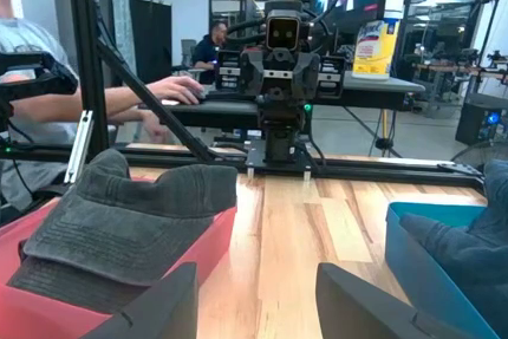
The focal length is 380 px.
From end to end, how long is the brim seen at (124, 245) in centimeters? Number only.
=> 12.3
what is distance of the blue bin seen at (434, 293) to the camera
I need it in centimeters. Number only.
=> 32.8
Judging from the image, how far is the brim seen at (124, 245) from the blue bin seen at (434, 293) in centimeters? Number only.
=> 26.9
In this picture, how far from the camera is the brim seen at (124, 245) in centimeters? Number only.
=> 32.1
